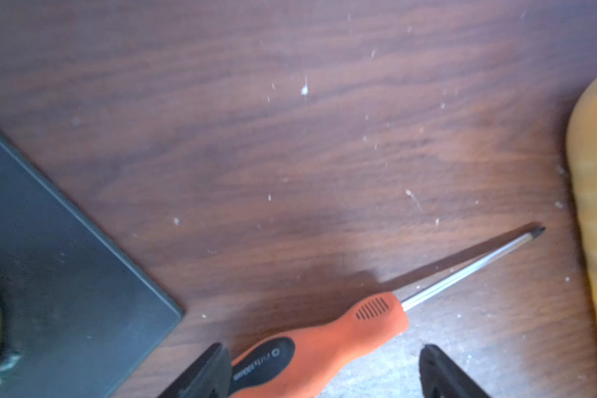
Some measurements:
To be level with the orange screwdriver located at (348,325), the gripper must still advance 0.018 m.
Laterally, the orange screwdriver located at (348,325) lies away from the gripper tips by 0.013 m right.
